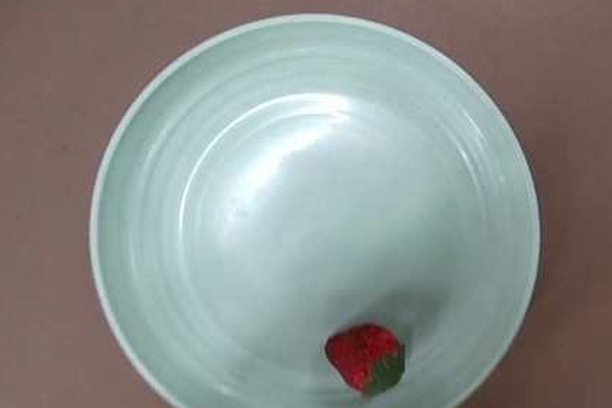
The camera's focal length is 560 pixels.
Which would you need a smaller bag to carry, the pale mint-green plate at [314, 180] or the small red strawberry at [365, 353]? The small red strawberry.
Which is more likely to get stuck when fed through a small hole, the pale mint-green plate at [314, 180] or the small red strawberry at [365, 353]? The pale mint-green plate.
